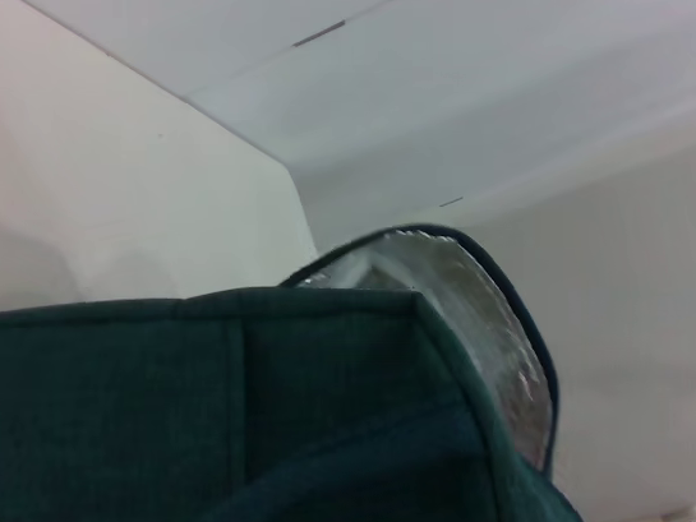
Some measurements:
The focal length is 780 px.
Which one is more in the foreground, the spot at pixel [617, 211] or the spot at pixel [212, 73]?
the spot at pixel [212, 73]
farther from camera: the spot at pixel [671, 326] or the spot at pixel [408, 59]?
the spot at pixel [671, 326]
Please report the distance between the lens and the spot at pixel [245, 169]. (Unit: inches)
27.9 in
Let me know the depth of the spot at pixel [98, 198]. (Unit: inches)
17.0 in
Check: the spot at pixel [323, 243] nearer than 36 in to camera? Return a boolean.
false
